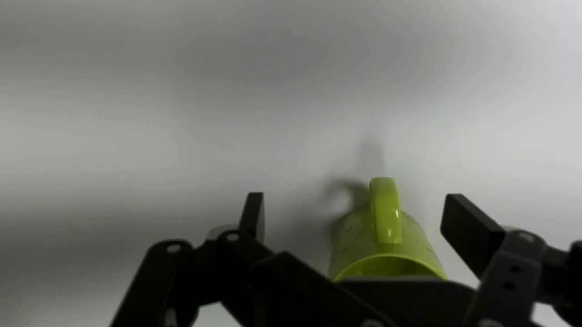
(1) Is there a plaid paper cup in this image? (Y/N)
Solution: N.
